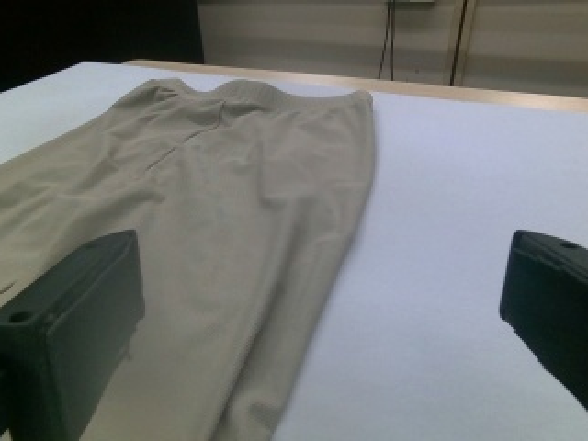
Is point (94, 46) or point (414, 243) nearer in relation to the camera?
point (414, 243)

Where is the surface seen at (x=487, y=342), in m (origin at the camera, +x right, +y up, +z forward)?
(0.090, -0.057, 0.186)

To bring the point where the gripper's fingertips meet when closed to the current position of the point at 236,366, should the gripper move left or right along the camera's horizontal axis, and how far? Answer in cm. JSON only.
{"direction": "left", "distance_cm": 3.3}

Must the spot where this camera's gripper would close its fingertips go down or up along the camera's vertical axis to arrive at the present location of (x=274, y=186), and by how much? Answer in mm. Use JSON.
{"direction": "up", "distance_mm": 34}

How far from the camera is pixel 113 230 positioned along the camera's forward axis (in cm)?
26.5

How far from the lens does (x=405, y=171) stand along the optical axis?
30.8 cm

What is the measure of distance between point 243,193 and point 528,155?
22.5cm

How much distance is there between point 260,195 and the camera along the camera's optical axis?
290mm

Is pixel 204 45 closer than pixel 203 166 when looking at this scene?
No

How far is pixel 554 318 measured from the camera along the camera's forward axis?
0.079 meters

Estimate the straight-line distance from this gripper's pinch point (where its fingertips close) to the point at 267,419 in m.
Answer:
0.090

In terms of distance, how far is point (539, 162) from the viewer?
30.8 centimetres

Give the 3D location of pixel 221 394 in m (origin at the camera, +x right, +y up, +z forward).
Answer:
(-0.032, -0.075, 0.172)

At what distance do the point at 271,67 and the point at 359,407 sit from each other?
1714 millimetres

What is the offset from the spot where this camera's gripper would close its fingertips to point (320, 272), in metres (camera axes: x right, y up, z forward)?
(0.009, -0.021, 0.115)

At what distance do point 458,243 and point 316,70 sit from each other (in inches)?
60.56

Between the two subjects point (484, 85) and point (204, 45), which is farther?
point (204, 45)

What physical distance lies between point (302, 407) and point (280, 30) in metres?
1.672

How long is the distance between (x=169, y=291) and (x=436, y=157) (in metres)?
0.229

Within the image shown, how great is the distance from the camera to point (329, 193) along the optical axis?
288 mm

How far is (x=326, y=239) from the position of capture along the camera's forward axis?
24.9cm

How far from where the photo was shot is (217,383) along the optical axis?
0.176m

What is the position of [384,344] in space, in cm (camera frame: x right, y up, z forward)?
(4.3, -5.8, 18.8)

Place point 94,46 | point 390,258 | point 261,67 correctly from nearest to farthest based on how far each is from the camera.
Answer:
point 390,258, point 94,46, point 261,67

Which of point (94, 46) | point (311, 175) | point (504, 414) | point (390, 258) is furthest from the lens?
point (94, 46)

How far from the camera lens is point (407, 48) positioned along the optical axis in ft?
4.832

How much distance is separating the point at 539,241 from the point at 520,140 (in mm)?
297
